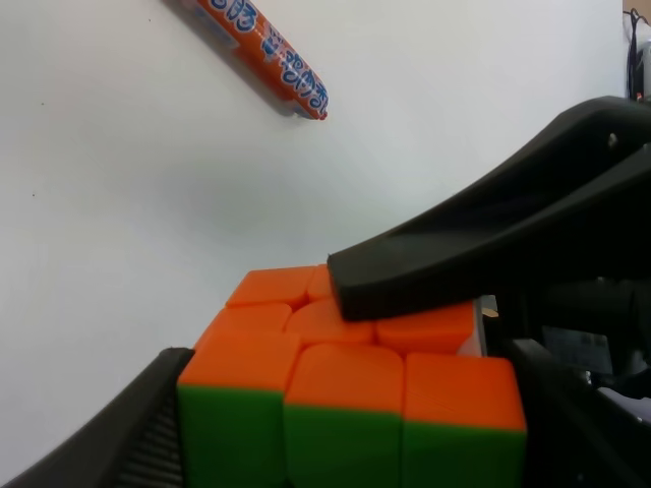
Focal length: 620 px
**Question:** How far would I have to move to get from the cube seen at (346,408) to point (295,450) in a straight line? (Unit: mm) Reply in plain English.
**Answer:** Just about 12 millimeters.

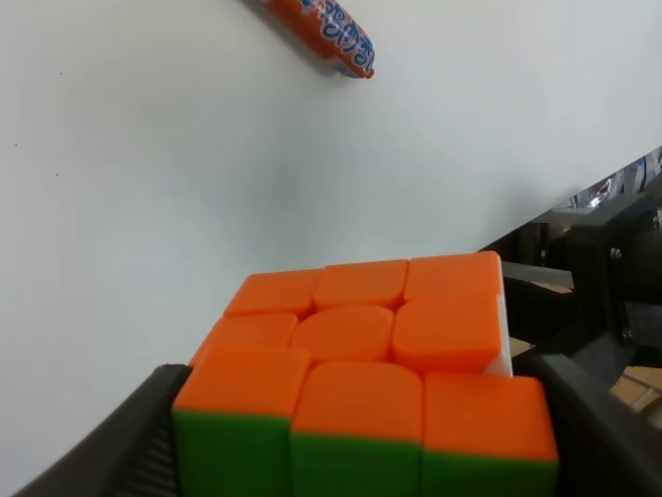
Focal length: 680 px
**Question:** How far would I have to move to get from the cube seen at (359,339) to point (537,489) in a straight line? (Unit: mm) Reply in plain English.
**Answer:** Just about 36 millimeters.

